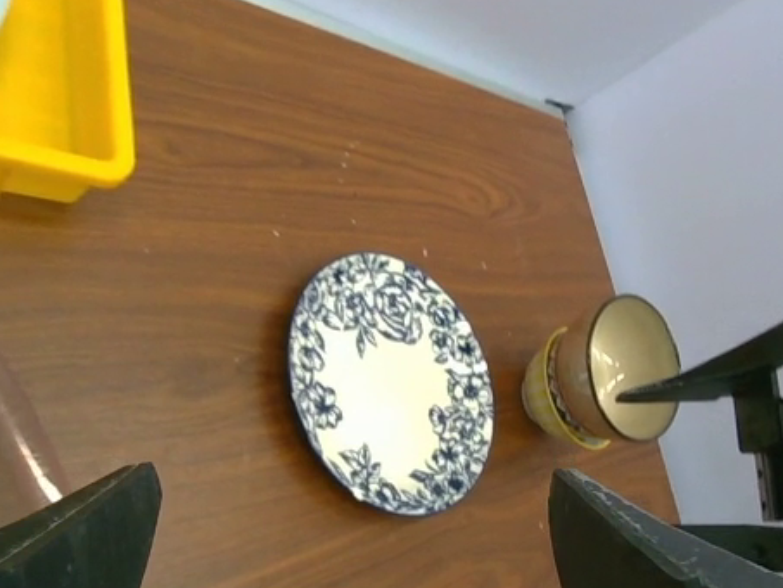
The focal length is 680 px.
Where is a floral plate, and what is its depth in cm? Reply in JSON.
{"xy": [386, 360], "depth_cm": 55.3}
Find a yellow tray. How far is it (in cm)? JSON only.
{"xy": [28, 118], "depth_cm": 41.6}
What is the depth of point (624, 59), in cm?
87.7
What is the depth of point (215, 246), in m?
0.486
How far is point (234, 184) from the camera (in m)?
0.513
